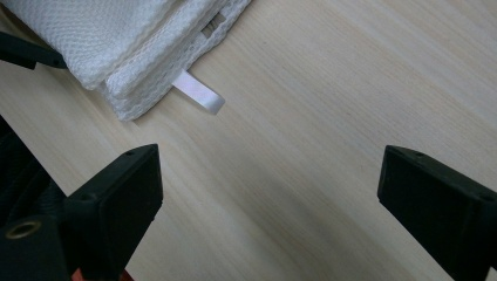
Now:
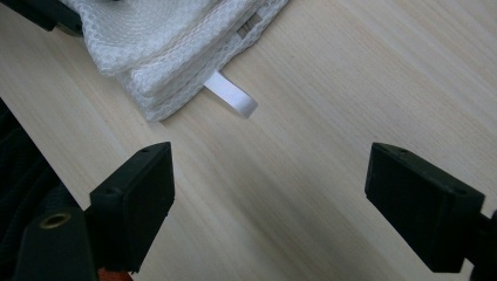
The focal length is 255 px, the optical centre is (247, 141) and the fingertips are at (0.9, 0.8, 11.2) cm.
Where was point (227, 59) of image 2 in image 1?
[194, 58]
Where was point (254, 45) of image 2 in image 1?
[221, 43]
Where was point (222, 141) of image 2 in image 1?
[193, 137]
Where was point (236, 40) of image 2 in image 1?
[201, 40]
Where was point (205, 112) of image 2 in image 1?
[175, 110]
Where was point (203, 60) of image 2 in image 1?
[170, 60]
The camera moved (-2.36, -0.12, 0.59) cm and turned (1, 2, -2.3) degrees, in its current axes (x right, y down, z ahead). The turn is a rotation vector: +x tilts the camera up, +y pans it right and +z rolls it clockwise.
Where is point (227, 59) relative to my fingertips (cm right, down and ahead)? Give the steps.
Same point in image 1: (194, 58)
Lens distortion: small
Corrected for the turn = (194, 58) rotated by (-1, -2, 2.3) degrees = (188, 60)
Parallax in x = 188 − 227 = -39 px
Pixels from centre = 188 − 247 = -59 px
Depth = (focal length × move right − pixels from centre × move ahead) ÷ parallax = (255 × (-2.36) − (-59) × 0.59) ÷ (-39) = (-601.8 − (-34.81)) ÷ (-39) = -566.99 ÷ (-39) = 14.5 cm
Right of the camera = (x − centre x) × depth ÷ focal length = (227 − 247) × 14.5 ÷ 255 = -1.1 cm
Down from the camera = (y − centre y) × depth ÷ focal length = (59 − 141) × 14.5 ÷ 255 = -4.7 cm
Offset = (right, down, depth) − fingertips = (-1.1, -4.7, 14.5) − (0.9, 0.8, 11.2) = (-2.0, -5.5, 3.3) cm
Between the fingers? no
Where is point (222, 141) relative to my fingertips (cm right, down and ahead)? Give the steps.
Same point in image 1: (193, 137)
Lens distortion: small
Corrected for the turn = (193, 137) rotated by (-1, -2, 2.3) degrees = (184, 139)
Parallax in x = 184 − 222 = -38 px
Pixels from centre = 184 − 247 = -63 px
Depth = (focal length × move right − pixels from centre × move ahead) ÷ parallax = (255 × (-2.36) − (-63) × 0.59) ÷ (-38) = (-601.8 − (-37.17)) ÷ (-38) = -564.63 ÷ (-38) = 14.9 cm
Right of the camera = (x − centre x) × depth ÷ focal length = (222 − 247) × 14.9 ÷ 255 = -1.5 cm
Down from the camera = (y − centre y) × depth ÷ focal length = (141 − 141) × 14.9 ÷ 255 = 0.0 cm
Offset = (right, down, depth) − fingertips = (-1.5, 0.0, 14.9) − (0.9, 0.8, 11.2) = (-2.4, -0.8, 3.7) cm
Between the fingers? no
